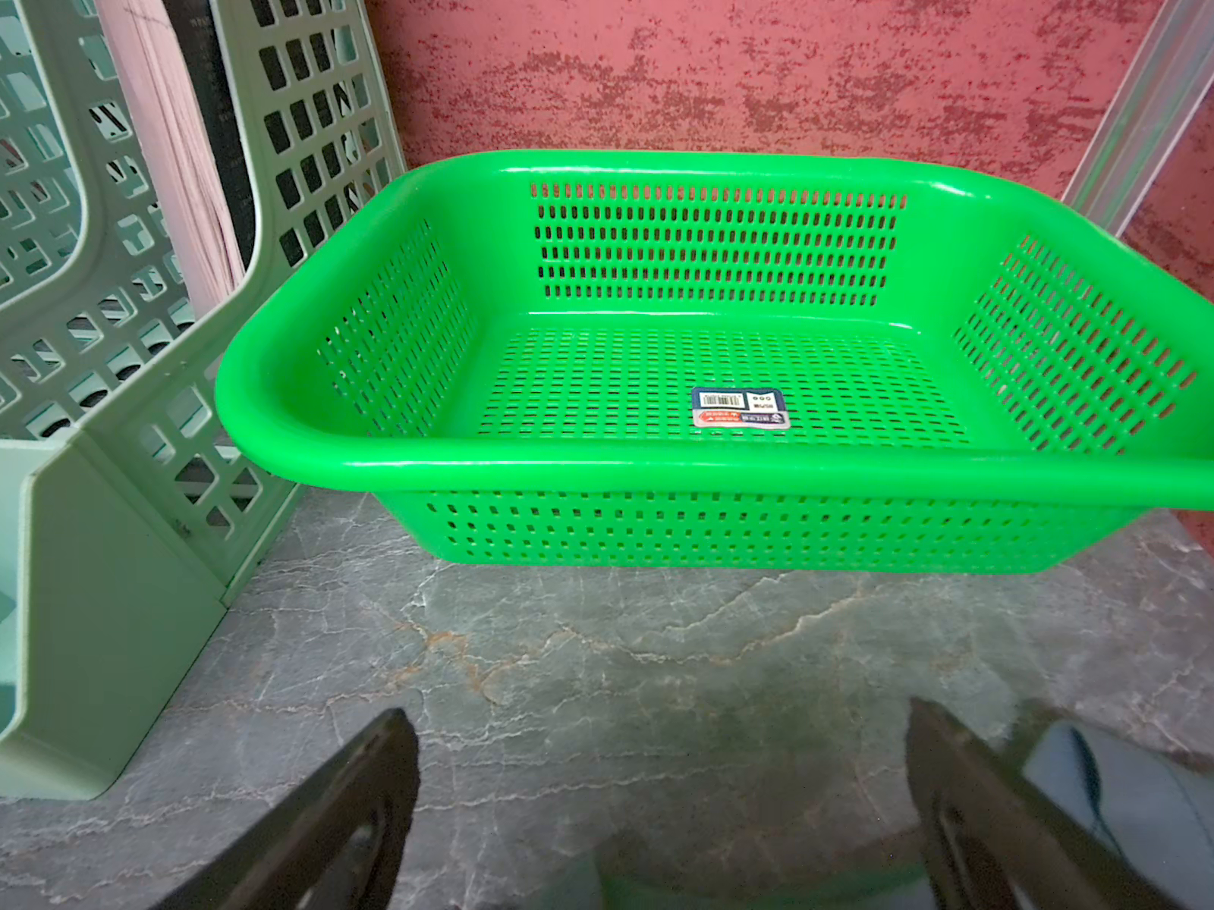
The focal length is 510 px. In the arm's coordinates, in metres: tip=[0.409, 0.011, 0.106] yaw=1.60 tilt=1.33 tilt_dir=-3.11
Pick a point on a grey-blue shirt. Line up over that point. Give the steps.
Grey-blue shirt: at (1164, 810)
Where the gripper would land: (654, 872)
Offset right in the picture ≈ 0.170 m
Offset up in the picture ≈ 0.018 m
Picture right, in the arm's axes = (cos(yaw), sin(yaw)) = (cos(1.60), sin(1.60)) = (-0.029, 1.000)
Picture up, in the arm's axes = (-sin(yaw), cos(yaw)) = (-1.000, -0.029)
Move = offset right × picture right + offset up × picture up = 0.170 × (-0.029, 1.000) + 0.018 × (-1.000, -0.029) = (-0.023, 0.169) m
Target = tip + move = (0.409, 0.011) + (-0.023, 0.169) = (0.386, 0.180) m
Distance to move = √((-0.023)² + 0.169²) = 0.171 m
Already lined up (within 0.02 m)? 0.171 ≥ 0.02, so no
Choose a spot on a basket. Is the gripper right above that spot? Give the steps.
Basket: at (720, 473)
Where the gripper would land: (654, 872)
Offset right in the picture ≈ 0.017 m
Offset up in the picture ≈ 0.066 m
Picture right, in the arm's axes = (cos(yaw), sin(yaw)) = (cos(1.60), sin(1.60)) = (-0.029, 1.000)
Picture up, in the arm's axes = (-sin(yaw), cos(yaw)) = (-1.000, -0.029)
Move = offset right × picture right + offset up × picture up = 0.017 × (-0.029, 1.000) + 0.066 × (-1.000, -0.029) = (-0.066, 0.015) m
Target = tip + move = (0.409, 0.011) + (-0.066, 0.015) = (0.343, 0.026) m
Distance to move = √((-0.066)² + 0.015²) = 0.068 m
Lined up (within 0.02 m)? 0.068 ≥ 0.02, so no
